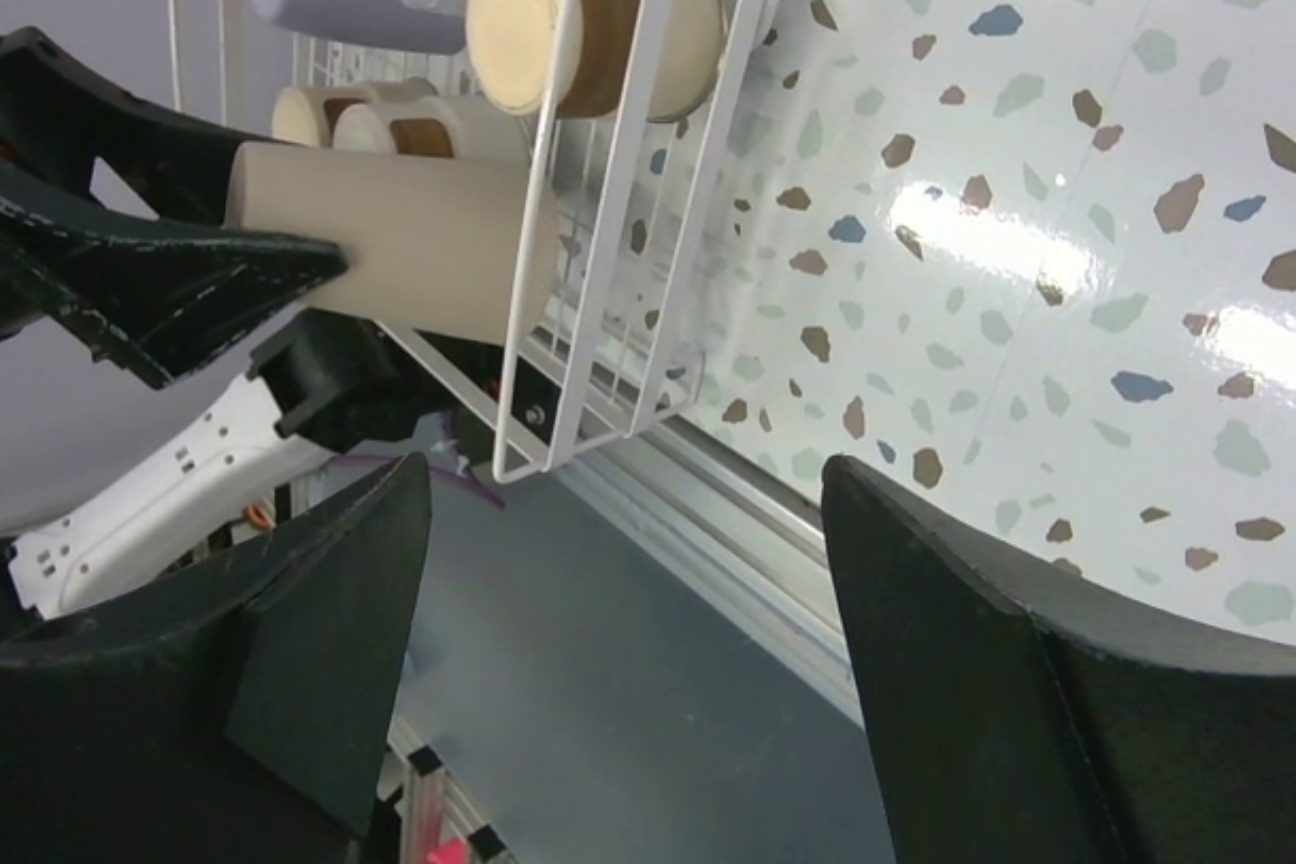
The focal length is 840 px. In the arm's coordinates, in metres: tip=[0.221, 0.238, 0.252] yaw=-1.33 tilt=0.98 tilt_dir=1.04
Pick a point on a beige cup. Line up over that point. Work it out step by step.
Beige cup: at (428, 228)
Going straight down, the gripper lands at: (1101, 307)
Gap right in the picture ≈ -0.204 m
Gap up in the picture ≈ 0.025 m
Picture right, in the arm's axes = (cos(yaw), sin(yaw)) = (cos(-1.33), sin(-1.33)) = (0.238, -0.971)
Picture up, in the arm's axes = (-sin(yaw), cos(yaw)) = (0.971, 0.238)
Move = gap right · picture right + gap up · picture up = -0.204 · (0.238, -0.971) + 0.025 · (0.971, 0.238) = (-0.024, 0.204) m
Target = tip + move = (0.221, 0.238) + (-0.024, 0.204) = (0.197, 0.442) m
Distance to move = √((-0.024)² + 0.204²) = 0.205 m
Lined up to begin with (within 0.02 m)? 0.205 ≥ 0.02, so no
